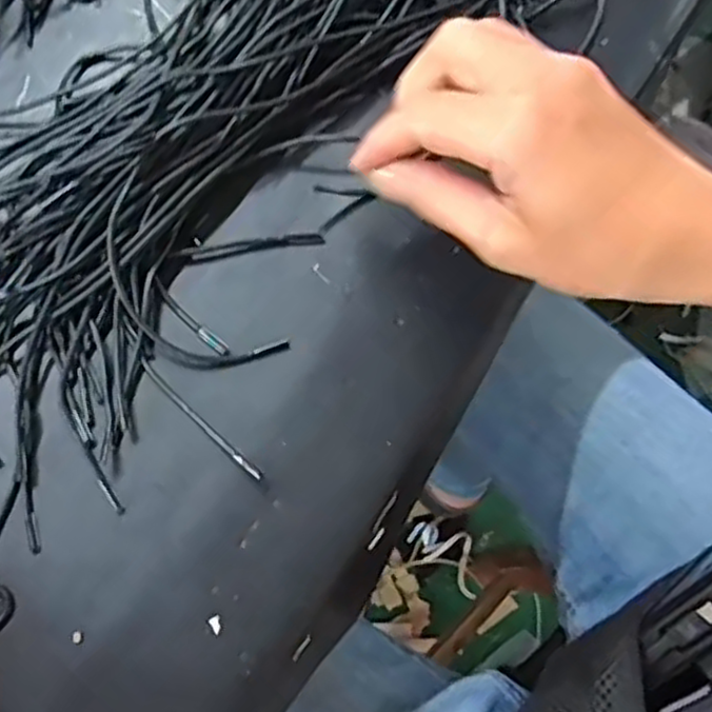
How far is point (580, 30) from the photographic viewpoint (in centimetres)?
37.9

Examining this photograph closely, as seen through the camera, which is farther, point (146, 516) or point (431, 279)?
point (431, 279)

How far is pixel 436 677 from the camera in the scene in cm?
41.5

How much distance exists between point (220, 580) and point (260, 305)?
0.375ft

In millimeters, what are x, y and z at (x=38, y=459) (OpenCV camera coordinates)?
(-128, 42, 286)

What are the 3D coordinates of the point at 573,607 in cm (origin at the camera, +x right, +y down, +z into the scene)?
(12.5, 15.1, 46.1)

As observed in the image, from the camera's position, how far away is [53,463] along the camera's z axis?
0.286 m

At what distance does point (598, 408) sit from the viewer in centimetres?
44.1

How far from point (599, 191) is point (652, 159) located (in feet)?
0.062

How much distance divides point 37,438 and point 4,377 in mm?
29

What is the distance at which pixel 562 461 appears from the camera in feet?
1.472

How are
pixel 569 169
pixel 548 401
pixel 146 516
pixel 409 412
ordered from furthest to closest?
1. pixel 548 401
2. pixel 409 412
3. pixel 146 516
4. pixel 569 169

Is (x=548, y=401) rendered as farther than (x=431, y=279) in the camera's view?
Yes

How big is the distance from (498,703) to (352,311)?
0.240 m

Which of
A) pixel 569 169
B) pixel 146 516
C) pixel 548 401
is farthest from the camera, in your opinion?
pixel 548 401

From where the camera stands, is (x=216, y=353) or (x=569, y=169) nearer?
(x=569, y=169)

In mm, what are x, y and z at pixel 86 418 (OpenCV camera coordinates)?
(-110, 26, 294)

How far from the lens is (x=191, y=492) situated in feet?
0.956

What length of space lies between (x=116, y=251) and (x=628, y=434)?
29.2 cm

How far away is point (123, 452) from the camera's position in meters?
0.294

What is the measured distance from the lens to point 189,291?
1.042 ft

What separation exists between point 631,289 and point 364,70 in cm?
15.9

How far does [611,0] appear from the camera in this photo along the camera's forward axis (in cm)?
38.3
